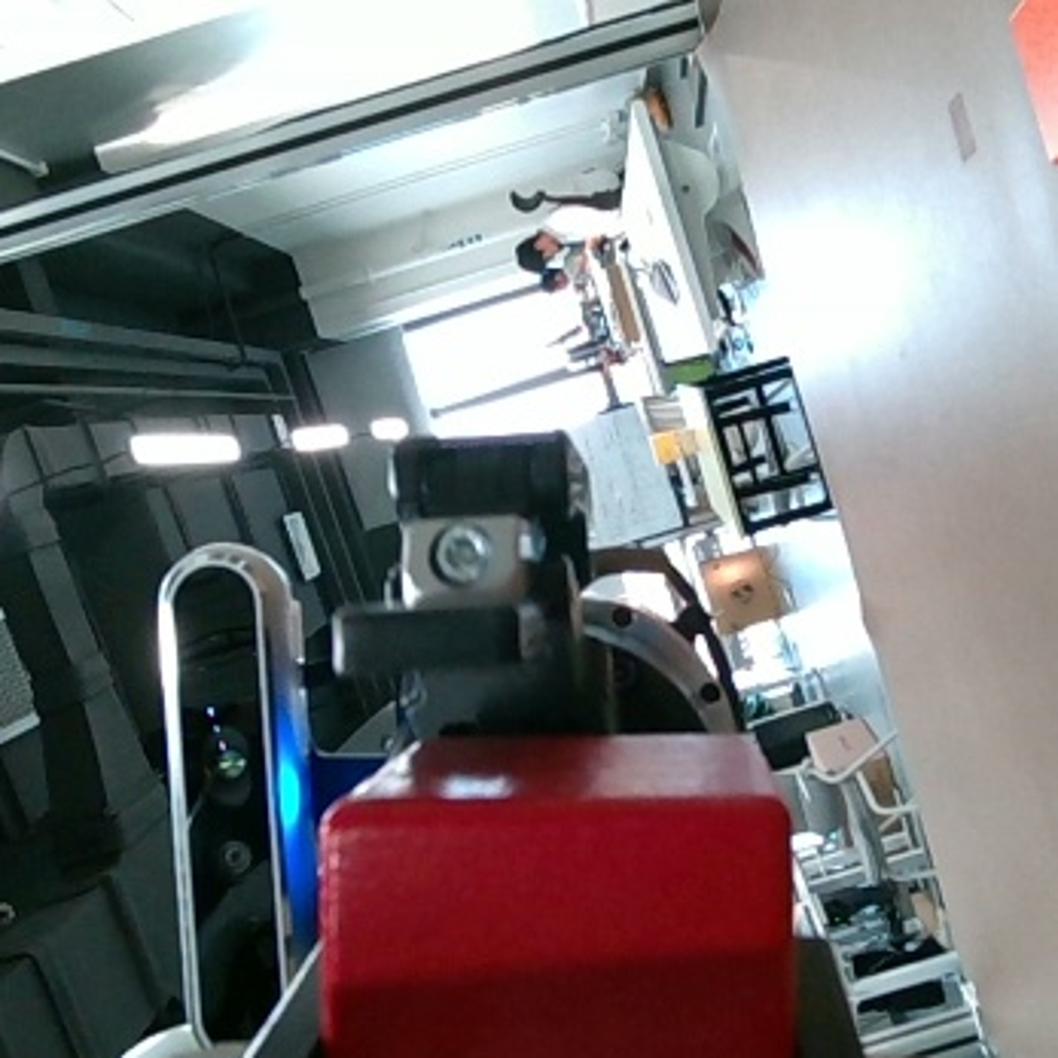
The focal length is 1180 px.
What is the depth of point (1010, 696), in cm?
78.4
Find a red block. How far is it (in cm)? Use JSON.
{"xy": [559, 940], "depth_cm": 12.4}
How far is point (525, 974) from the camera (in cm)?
12.5
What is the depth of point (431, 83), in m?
1.17
